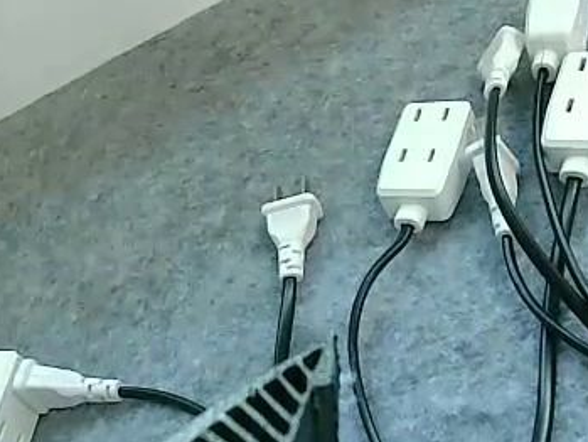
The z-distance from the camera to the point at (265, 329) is 29 cm.
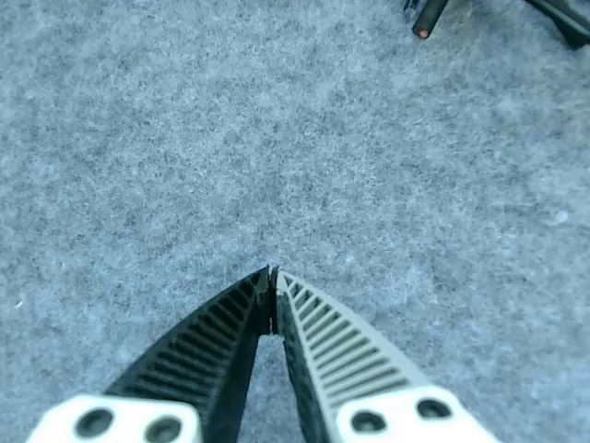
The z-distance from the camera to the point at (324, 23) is 14 cm.
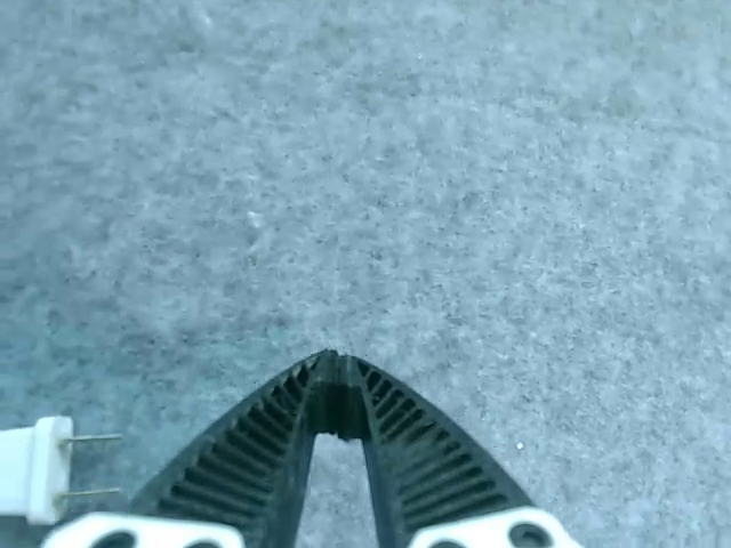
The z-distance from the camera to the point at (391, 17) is 18 cm.
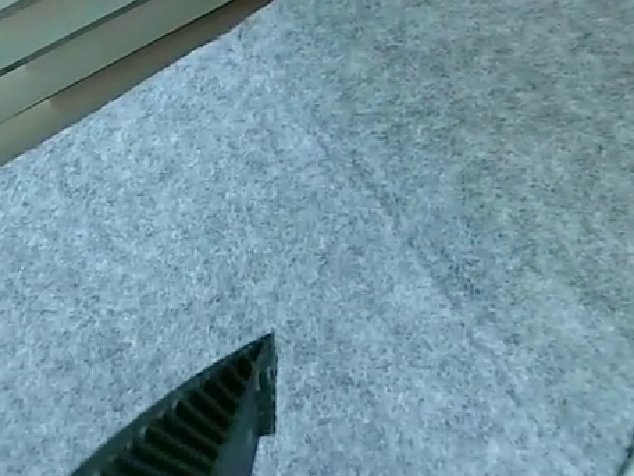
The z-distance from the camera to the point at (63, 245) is 21 cm.
